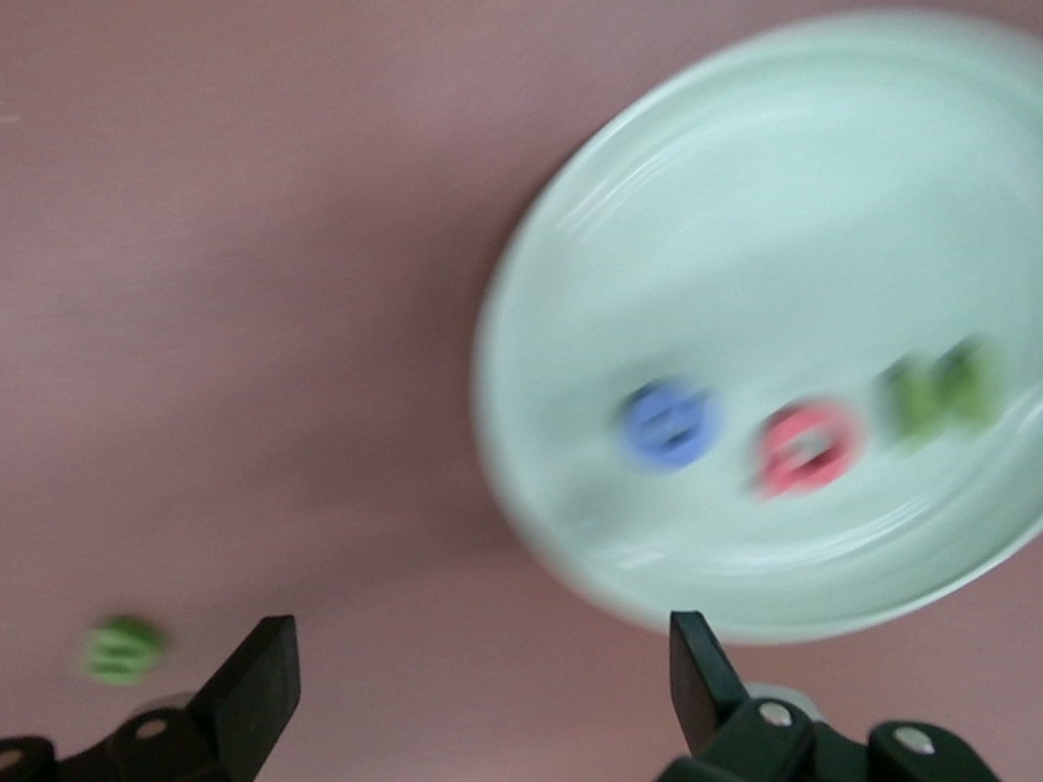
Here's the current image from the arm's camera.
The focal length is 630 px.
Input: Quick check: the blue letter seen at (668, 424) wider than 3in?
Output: No.
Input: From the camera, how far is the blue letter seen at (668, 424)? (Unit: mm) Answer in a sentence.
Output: The distance from the camera to the blue letter seen at (668, 424) is 219mm.
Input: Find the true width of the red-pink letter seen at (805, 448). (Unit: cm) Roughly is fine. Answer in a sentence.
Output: Edge to edge, the red-pink letter seen at (805, 448) spans 4cm.
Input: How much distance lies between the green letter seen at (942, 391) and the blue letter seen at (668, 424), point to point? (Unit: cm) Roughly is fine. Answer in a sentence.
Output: A straight line from the green letter seen at (942, 391) to the blue letter seen at (668, 424) would be 9cm long.
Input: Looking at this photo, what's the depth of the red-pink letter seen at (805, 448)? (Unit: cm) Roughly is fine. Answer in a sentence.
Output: The distance from the camera to the red-pink letter seen at (805, 448) is 22cm.
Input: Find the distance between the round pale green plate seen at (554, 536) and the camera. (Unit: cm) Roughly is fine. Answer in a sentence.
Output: The round pale green plate seen at (554, 536) appears at a camera distance of 22cm.
